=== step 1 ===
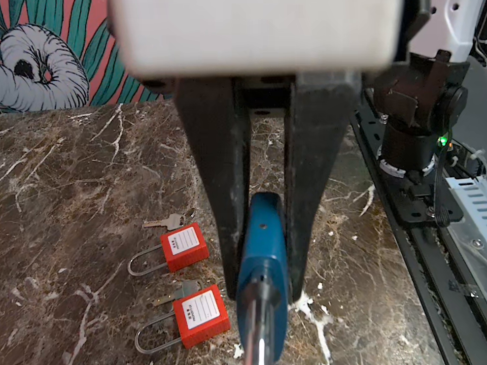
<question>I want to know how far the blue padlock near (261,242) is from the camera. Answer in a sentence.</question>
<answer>From where the picture was taken, the blue padlock near (261,242) is about 4.2 inches away.</answer>
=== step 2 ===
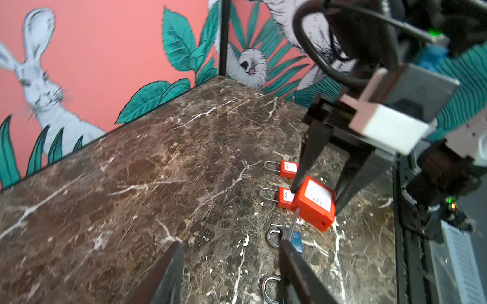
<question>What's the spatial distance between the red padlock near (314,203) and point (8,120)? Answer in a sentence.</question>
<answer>Taking depth into account, the red padlock near (314,203) and point (8,120) are 22.8 inches apart.</answer>
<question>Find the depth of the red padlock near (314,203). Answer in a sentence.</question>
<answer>From the look of it, the red padlock near (314,203) is 7.8 inches from the camera.</answer>
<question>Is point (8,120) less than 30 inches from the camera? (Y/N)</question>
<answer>Y</answer>
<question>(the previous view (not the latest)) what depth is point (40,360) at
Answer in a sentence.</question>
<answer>The camera sees point (40,360) at a depth of 12.3 inches.</answer>
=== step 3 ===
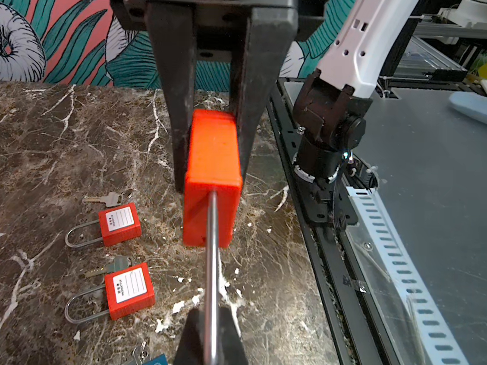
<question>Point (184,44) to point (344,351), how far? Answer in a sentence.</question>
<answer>A string stretched from point (184,44) to point (344,351) would measure 12.4 inches.</answer>
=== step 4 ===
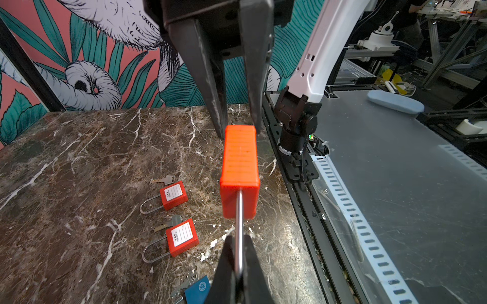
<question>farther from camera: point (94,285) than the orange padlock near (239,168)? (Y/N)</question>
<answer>Y</answer>
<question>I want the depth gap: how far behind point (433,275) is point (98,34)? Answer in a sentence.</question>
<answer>Seen from the camera, point (98,34) lies further off than point (433,275) by about 9.6 inches.</answer>
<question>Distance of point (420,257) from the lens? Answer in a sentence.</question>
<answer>The distance from the camera to point (420,257) is 11.0 inches.</answer>
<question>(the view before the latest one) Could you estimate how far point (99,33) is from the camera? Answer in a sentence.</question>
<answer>Point (99,33) lies at roughly 22.6 inches from the camera.</answer>
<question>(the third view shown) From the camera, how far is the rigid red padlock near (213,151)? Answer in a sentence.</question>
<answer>From where the picture was taken, the rigid red padlock near (213,151) is about 4.4 inches away.</answer>
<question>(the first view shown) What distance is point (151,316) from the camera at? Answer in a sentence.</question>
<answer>Relative to the camera, point (151,316) sits at a depth of 13.1 inches.</answer>
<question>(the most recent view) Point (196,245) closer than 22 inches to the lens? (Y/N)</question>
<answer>Y</answer>
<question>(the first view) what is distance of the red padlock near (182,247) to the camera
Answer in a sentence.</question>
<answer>From the lens, the red padlock near (182,247) is about 14.4 inches away.</answer>
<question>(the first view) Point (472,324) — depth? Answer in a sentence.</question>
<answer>The camera sees point (472,324) at a depth of 11.5 inches.</answer>
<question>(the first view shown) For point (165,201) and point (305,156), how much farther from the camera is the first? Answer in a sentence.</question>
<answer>Point (165,201) is farther from the camera than point (305,156) by 13.5 inches.</answer>
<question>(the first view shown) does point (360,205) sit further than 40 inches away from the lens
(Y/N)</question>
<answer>N</answer>
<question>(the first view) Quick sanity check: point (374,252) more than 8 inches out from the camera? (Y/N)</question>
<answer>Y</answer>
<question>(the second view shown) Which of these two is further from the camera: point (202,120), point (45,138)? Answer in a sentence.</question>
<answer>Comparing how far point (202,120) and point (45,138) are from the camera, the farther is point (202,120).</answer>
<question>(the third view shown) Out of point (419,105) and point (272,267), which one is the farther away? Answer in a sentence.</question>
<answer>Looking at point (419,105) and point (272,267), the one further back is point (419,105).</answer>
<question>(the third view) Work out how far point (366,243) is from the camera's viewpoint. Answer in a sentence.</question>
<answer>Point (366,243) lies at roughly 15.9 inches from the camera.</answer>
